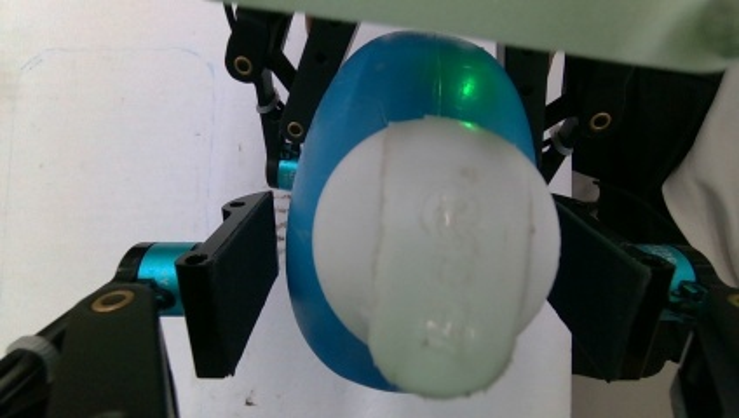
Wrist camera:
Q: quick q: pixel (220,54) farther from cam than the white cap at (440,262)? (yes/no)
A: yes
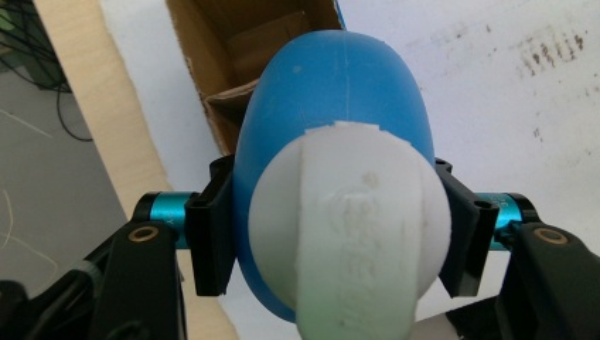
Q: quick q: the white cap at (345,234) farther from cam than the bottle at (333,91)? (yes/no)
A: no
